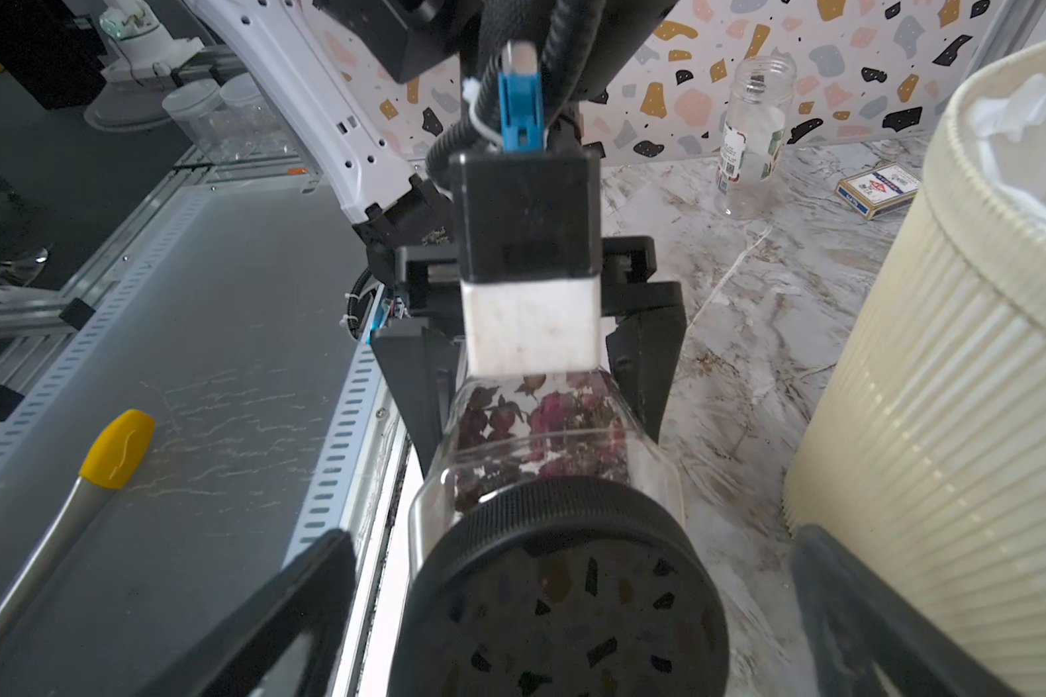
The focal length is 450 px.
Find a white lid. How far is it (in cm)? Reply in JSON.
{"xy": [193, 99], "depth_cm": 72.4}
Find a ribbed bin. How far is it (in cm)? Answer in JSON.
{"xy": [974, 466], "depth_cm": 15.9}
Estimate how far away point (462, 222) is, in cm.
9.1
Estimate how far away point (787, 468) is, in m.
0.38
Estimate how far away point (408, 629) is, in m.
0.09
